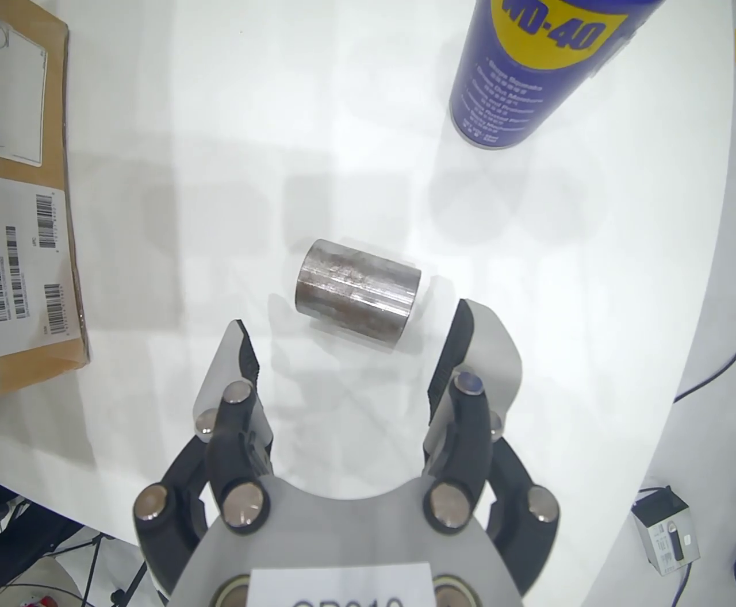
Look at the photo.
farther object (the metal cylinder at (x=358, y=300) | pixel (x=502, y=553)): metal cylinder at (x=358, y=300)
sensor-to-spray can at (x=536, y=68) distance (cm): 7.3
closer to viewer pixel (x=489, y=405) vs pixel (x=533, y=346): pixel (x=489, y=405)
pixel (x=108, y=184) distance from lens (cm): 16.6
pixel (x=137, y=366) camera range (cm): 18.5
